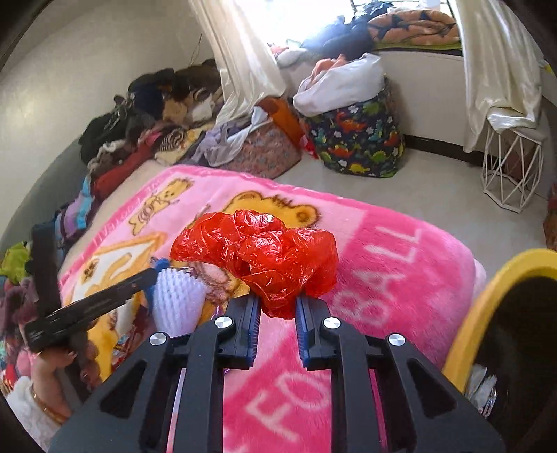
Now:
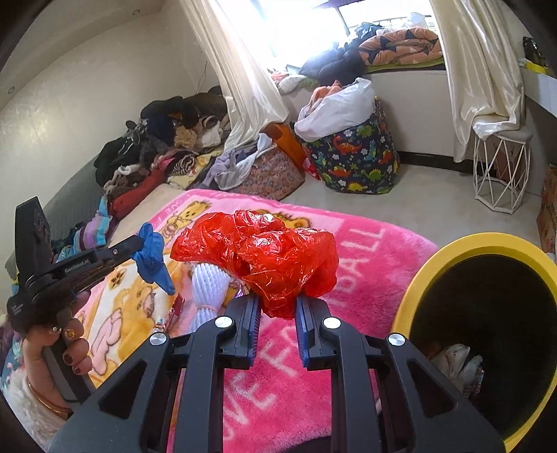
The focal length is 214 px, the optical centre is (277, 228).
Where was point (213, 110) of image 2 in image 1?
[205, 82]
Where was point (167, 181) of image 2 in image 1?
[154, 157]
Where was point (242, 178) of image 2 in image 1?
[234, 154]
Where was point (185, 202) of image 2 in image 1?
[166, 181]
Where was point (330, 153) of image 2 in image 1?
[332, 130]
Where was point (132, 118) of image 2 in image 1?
[120, 93]
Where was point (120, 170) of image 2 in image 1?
[105, 146]
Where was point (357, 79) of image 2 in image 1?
[365, 54]
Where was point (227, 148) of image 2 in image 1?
[219, 122]
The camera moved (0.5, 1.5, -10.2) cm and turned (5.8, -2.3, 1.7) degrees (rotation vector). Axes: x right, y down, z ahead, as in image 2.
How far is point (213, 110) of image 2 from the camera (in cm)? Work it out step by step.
Same point in image 1: (205, 82)
Lens distortion: too large to triangulate
Estimated depth ≈ 153.9 cm
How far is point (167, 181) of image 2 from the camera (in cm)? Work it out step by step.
Same point in image 1: (154, 157)
Lens distortion: too large to triangulate
Estimated depth ≈ 151.3 cm
